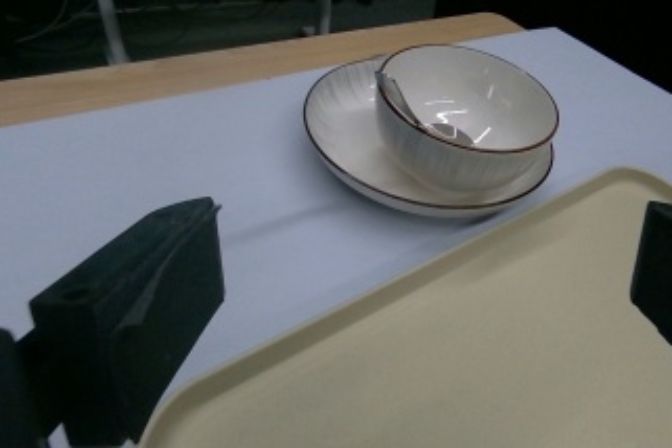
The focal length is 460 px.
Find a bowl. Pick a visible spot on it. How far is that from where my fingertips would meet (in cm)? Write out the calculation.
Where the fingertips would meet: pixel (422, 227), depth ≈ 11.4 cm
Bowl: pixel (467, 112), depth ≈ 32.9 cm
Ahead = object depth − fingertip depth = 32.9 − 11.4 = 21.5 cm
Right of the fingertips ≈ 5.1 cm
Down from the fingertips ≈ -6.9 cm
Distance = √(ahead² + right² + down²) = √(21.5² + 5.1² + (-6.9)²) = 23.1 cm
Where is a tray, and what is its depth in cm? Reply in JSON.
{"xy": [501, 350], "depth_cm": 23.5}
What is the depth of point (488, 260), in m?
0.277
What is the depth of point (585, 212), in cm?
32.4
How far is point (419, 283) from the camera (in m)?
0.253
